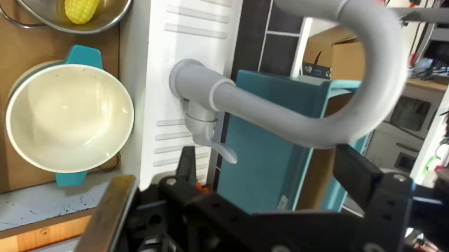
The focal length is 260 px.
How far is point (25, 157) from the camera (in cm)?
26.0
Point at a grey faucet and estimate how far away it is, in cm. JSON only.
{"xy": [274, 109], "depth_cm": 20.3}
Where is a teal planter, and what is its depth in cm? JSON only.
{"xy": [253, 175], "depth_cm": 28.9}
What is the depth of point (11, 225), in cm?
27.0
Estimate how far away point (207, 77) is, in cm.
26.6
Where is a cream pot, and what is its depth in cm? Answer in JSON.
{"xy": [70, 119], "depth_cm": 31.8}
